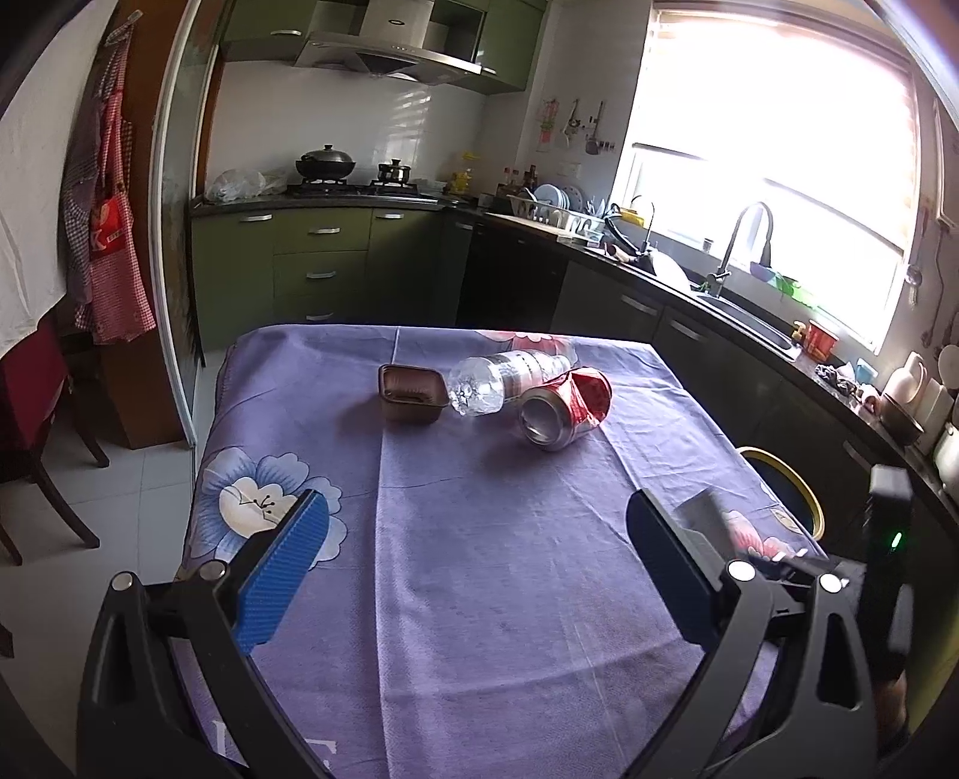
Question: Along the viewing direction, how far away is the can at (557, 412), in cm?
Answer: approx. 33.7 cm

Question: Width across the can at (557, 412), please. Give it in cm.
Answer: approx. 6.2 cm

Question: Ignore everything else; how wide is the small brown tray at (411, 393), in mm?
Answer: approx. 71 mm

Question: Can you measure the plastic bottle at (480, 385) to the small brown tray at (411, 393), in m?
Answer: approx. 0.073 m

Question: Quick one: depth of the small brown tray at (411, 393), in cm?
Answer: approx. 37.8 cm

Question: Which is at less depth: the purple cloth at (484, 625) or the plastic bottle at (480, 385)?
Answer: the purple cloth

